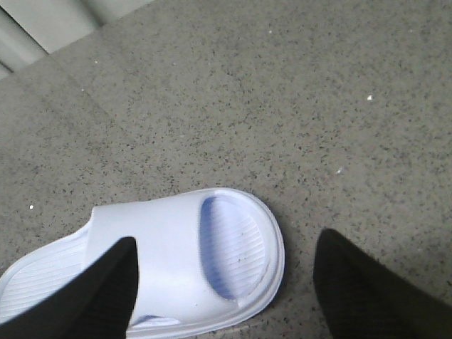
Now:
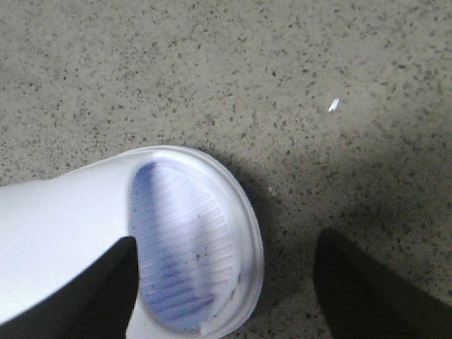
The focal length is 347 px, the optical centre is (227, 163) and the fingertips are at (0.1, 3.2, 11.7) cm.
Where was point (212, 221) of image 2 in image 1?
[251, 236]
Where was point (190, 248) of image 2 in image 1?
[234, 255]
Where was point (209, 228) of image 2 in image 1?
[249, 241]
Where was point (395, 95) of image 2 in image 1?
[380, 166]
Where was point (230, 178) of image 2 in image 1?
[267, 209]
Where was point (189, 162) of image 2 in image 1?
[239, 197]
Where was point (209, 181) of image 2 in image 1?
[252, 210]
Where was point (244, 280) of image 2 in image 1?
[270, 271]
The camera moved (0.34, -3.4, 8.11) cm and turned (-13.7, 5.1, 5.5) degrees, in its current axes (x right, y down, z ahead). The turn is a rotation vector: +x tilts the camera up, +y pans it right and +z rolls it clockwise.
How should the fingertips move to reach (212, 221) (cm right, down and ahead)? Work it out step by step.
Same point in image 1: (251, 236)
Lens distortion: small
With the camera's turn undone = (251, 236) rotated by (13.7, -5.1, -5.5) degrees = (223, 151)
Disparity in y = 151 - 221 = -70 px
Pixels from centre = 151 - 163 = -12 px
Depth = (focal length * move down - pixels from centre * move ahead) / disparity = (347 * (-3.4) - (-12) * 8.11) / (-70) = (-1179.8 - (-97.32)) / (-70) = -1082.48 / (-70) = 15.5 cm
Right of the camera = (x - centre x) * depth / focal length = (212 - 227) * 15.5 / 347 = -0.7 cm
Down from the camera = (y - centre y) * depth / focal length = (221 - 163) * 15.5 / 347 = 2.6 cm
Offset = (right, down, depth) - fingertips = (-0.7, 2.6, 15.5) - (0.1, 3.2, 11.7) = (-0.8, -0.6, 3.8) cm
Would closing now pinch that exact spot? no
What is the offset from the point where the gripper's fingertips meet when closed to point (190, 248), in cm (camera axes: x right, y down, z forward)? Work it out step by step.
Same point in image 1: (234, 255)
Lens distortion: small
With the camera's turn undone = (234, 255) rotated by (13.7, -5.1, -5.5) degrees = (208, 171)
Disparity in y = 171 - 248 = -77 px
Pixels from centre = 171 - 163 = 8 px
Depth = (focal length * move down - pixels from centre * move ahead) / disparity = (347 * (-3.4) - 8 * 8.11) / (-77) = (-1179.8 - 64.88) / (-77) = -1244.68 / (-77) = 16.2 cm
Right of the camera = (x - centre x) * depth / focal length = (190 - 227) * 16.2 / 347 = -1.7 cm
Down from the camera = (y - centre y) * depth / focal length = (248 - 163) * 16.2 / 347 = 4.0 cm
Offset = (right, down, depth) - fingertips = (-1.7, 4.0, 16.2) - (0.1, 3.2, 11.7) = (-1.8, 0.8, 4.5) cm
Would closing now pinch that exact spot? no
